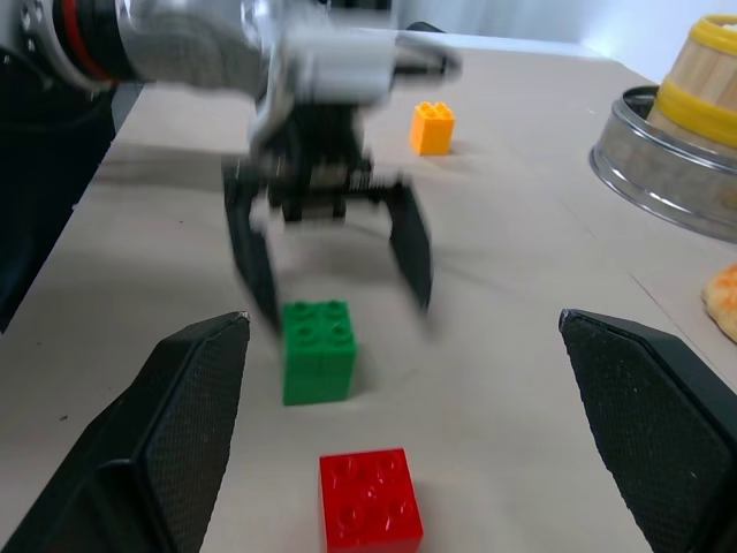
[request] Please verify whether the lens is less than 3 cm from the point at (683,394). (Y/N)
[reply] N.
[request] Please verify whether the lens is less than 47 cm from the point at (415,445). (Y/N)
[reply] Y.
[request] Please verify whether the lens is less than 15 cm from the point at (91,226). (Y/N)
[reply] N.
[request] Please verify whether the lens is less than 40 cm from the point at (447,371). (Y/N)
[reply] Y.
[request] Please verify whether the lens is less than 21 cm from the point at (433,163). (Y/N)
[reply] N.
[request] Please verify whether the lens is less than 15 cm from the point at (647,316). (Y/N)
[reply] N.
